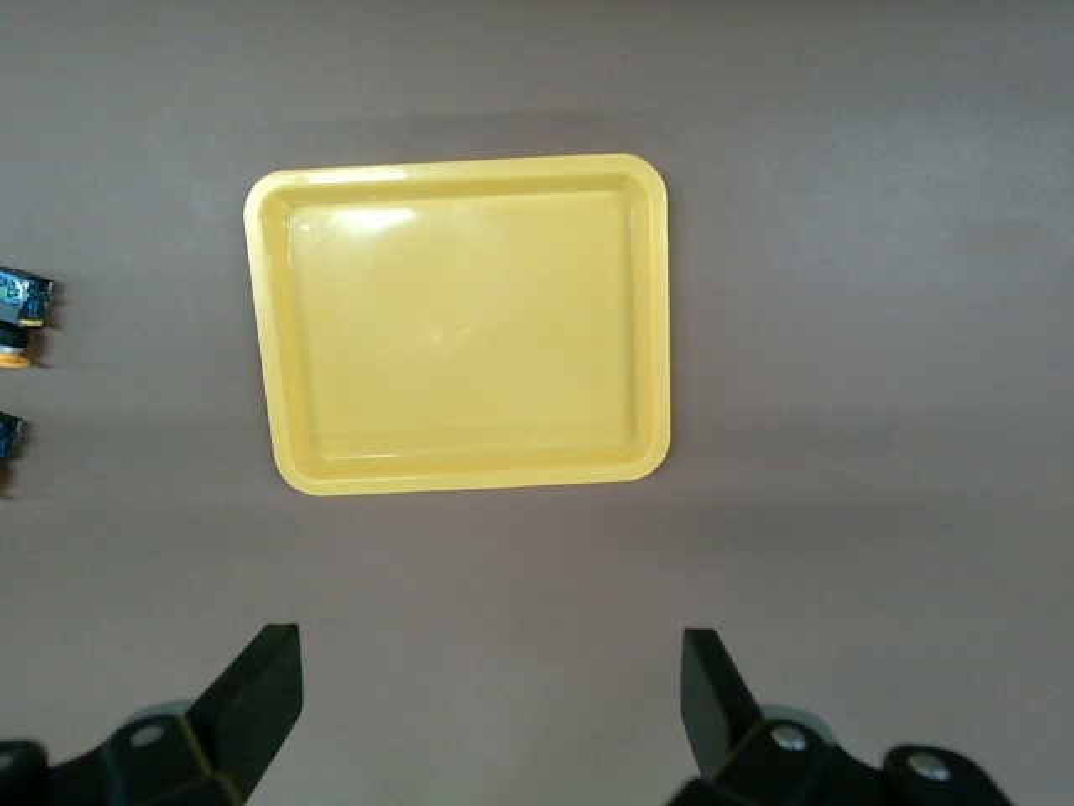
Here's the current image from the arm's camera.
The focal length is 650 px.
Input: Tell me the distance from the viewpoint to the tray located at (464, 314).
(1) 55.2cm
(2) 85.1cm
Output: 1
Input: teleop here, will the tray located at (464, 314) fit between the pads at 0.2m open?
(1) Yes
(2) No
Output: 2
